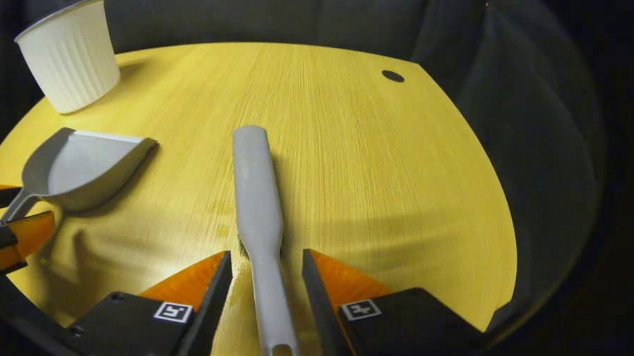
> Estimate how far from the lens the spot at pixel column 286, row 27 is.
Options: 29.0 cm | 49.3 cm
49.3 cm
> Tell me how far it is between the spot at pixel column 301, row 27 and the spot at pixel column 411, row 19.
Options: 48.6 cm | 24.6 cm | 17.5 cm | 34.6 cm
34.6 cm
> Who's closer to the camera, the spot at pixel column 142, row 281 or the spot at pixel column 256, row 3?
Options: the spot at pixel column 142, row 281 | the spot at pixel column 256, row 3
the spot at pixel column 142, row 281
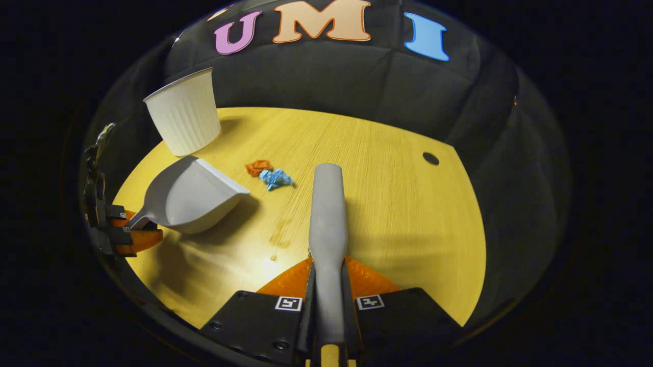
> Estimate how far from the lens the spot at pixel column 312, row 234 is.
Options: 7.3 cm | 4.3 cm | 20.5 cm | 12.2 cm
12.2 cm
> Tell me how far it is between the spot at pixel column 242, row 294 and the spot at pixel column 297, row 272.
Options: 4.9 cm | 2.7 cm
4.9 cm
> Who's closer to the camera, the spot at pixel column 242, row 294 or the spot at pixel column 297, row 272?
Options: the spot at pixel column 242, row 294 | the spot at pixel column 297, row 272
the spot at pixel column 242, row 294
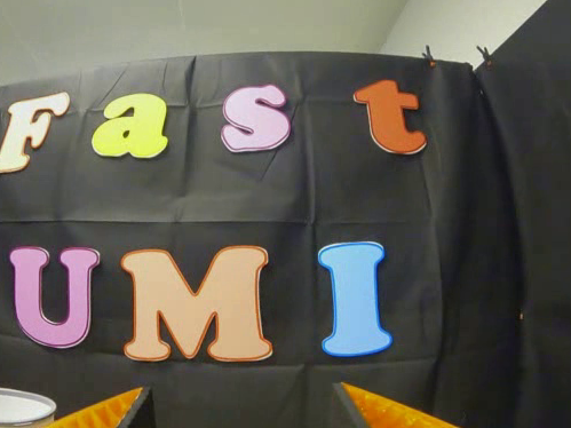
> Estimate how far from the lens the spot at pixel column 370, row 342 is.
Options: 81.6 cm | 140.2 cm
81.6 cm
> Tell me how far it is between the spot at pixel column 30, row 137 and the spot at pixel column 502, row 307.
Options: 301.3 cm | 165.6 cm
165.6 cm
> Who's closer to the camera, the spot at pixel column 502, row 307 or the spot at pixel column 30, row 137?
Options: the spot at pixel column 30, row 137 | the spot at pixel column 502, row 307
the spot at pixel column 502, row 307
